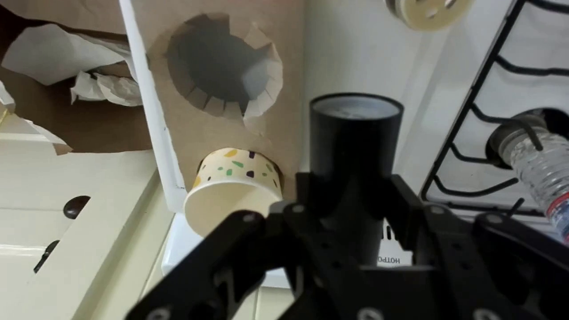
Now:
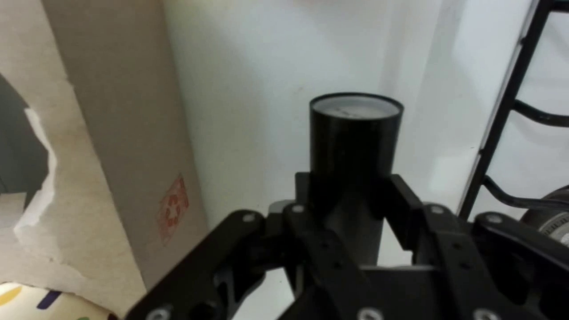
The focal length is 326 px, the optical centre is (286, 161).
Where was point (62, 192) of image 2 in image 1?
[277, 103]
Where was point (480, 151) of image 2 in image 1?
[471, 87]
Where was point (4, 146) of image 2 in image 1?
[203, 78]
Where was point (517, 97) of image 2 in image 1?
[499, 53]
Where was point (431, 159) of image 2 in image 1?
[440, 92]
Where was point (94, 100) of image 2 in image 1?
[300, 60]
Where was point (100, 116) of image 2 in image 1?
[300, 67]
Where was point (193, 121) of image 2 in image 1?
[306, 65]
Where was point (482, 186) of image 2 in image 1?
[469, 111]
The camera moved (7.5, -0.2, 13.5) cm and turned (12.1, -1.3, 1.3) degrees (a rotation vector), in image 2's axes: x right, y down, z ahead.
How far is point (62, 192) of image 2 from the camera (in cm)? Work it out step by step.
Same point in image 1: (277, 103)
Lens distortion: small
Corrected for the turn = (277, 103) rotated by (-12.1, 1.3, -1.3) degrees = (284, 173)
Parallax in x = 284 - 62 = 222 px
Pixels from centre = 284 - 286 = -2 px
Depth = (focal length * move right - pixels from centre * move ahead) / parallax = (326 * 7.5 - (-2) * 13.5) / 222 = (2445 - (-27)) / 222 = 2472 / 222 = 11.1 cm
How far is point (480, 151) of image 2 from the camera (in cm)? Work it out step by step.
Same point in image 1: (471, 87)
Lens distortion: small
Corrected for the turn = (471, 87) rotated by (-12.1, 1.3, -1.3) degrees = (475, 152)
Parallax in x = 475 - 480 = -5 px, too small to triangulate
Estimated depth ~ 23.2 cm
